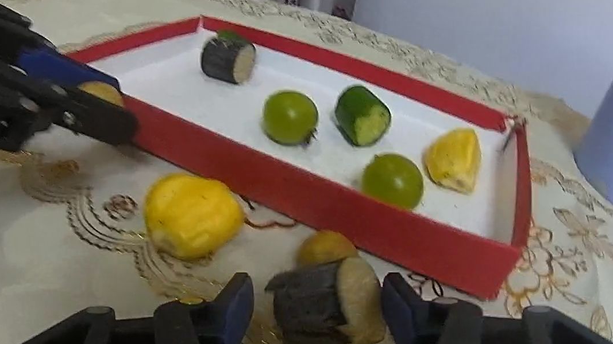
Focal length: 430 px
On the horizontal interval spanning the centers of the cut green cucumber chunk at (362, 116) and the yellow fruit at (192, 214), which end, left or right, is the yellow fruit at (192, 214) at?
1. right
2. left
2.

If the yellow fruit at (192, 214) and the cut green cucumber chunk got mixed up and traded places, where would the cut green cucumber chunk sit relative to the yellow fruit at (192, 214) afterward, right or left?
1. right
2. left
2.

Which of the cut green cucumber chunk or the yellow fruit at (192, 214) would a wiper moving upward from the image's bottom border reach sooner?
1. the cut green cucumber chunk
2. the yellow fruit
2.

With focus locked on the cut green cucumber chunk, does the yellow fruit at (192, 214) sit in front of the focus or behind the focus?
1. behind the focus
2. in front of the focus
2.

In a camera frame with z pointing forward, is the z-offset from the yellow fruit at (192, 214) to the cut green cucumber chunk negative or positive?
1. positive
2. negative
1.

